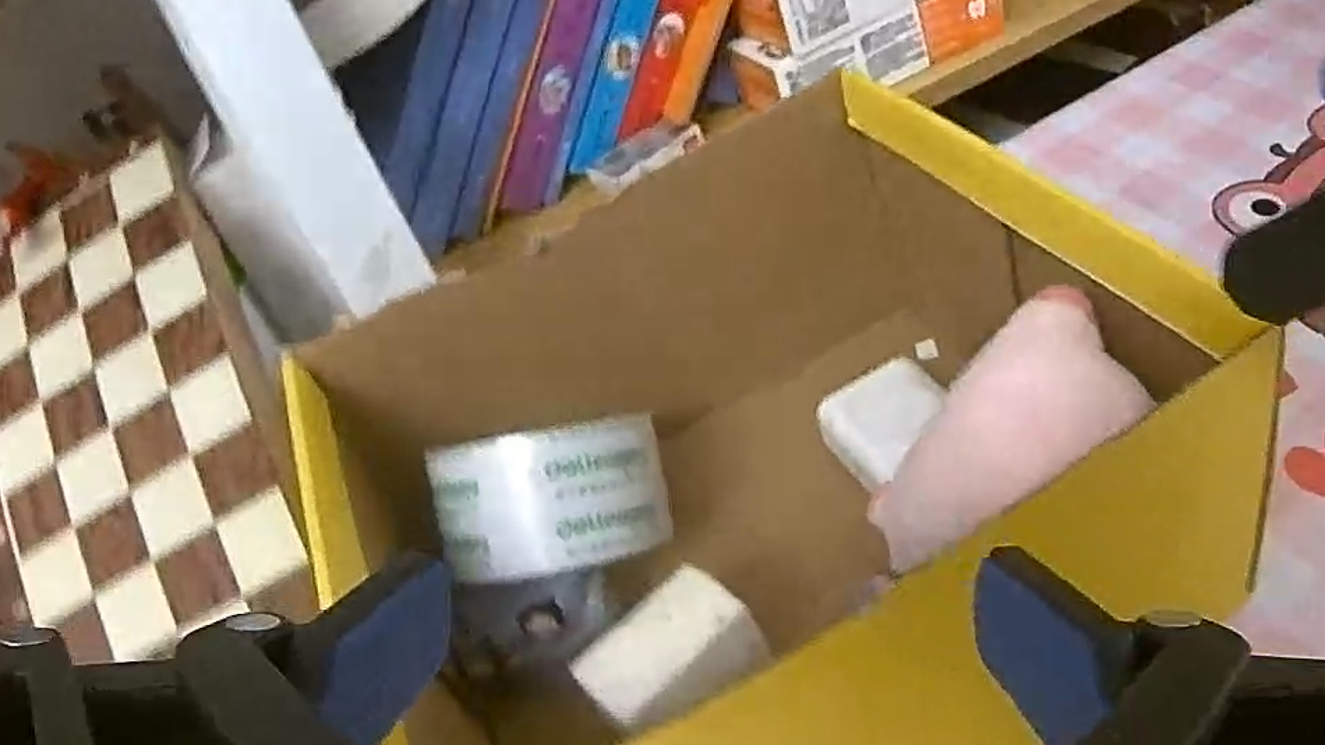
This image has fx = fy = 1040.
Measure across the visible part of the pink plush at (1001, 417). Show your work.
Physical size: about 8.0 cm
Opposite edges: (869, 510), (1104, 346)
Size in the image = sqrt((1104 - 869)^2 + (510 - 346)^2) = 287 px
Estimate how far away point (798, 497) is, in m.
0.390
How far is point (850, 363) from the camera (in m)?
0.436
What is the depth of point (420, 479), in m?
0.390
